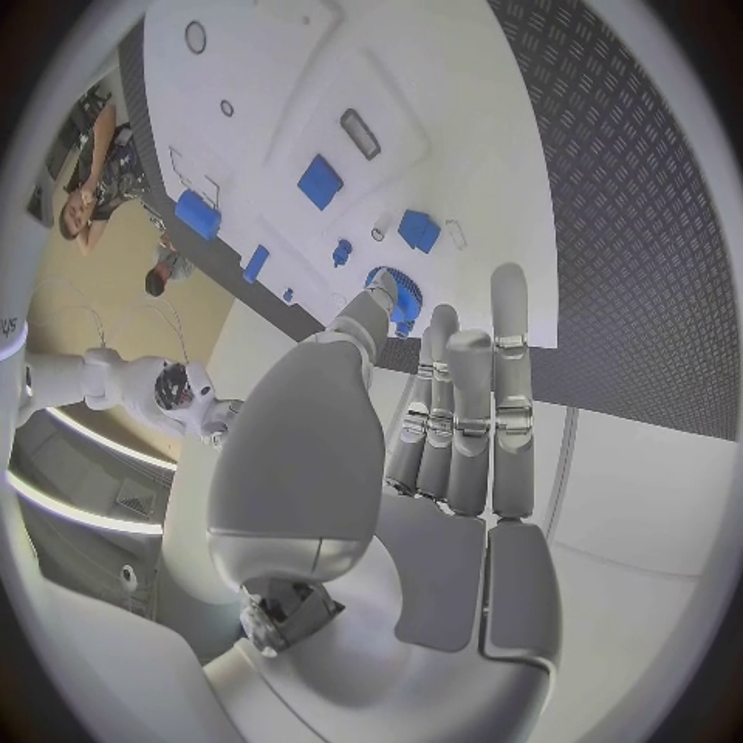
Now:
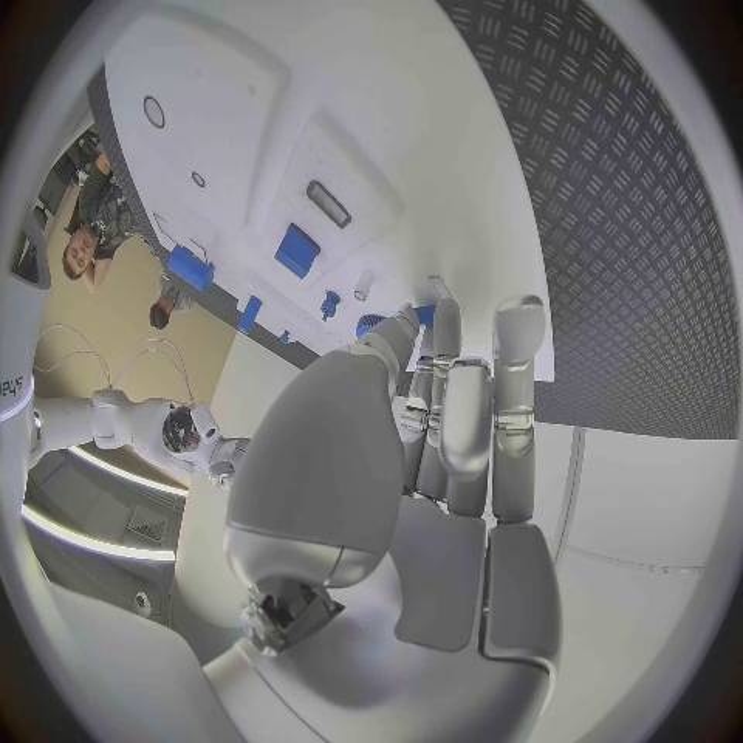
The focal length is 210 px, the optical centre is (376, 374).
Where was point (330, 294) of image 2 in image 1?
[343, 243]
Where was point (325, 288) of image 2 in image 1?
[339, 235]
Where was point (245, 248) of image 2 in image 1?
[260, 188]
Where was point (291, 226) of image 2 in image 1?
[317, 158]
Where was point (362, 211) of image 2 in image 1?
[393, 143]
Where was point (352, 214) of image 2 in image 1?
[382, 145]
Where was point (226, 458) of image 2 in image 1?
[220, 419]
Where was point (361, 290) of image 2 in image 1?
[379, 229]
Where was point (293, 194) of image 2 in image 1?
[325, 122]
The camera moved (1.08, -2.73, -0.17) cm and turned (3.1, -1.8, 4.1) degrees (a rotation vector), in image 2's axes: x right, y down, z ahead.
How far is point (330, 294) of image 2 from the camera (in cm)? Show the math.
In image 1: (343, 243)
Lens distortion: too large to triangulate
Depth by eye ≈ 17.9 cm
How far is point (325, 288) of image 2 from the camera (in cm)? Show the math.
In image 1: (339, 235)
Lens distortion: too large to triangulate
Depth by eye ≈ 17.9 cm
